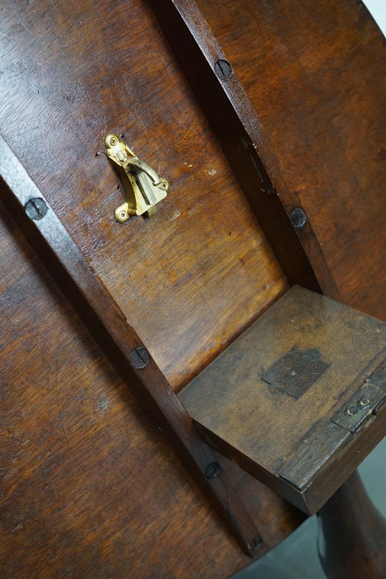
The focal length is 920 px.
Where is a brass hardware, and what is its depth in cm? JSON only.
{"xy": [134, 181], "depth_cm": 70.5}
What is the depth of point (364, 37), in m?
0.824
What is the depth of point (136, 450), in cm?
76.0
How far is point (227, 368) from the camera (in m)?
0.754
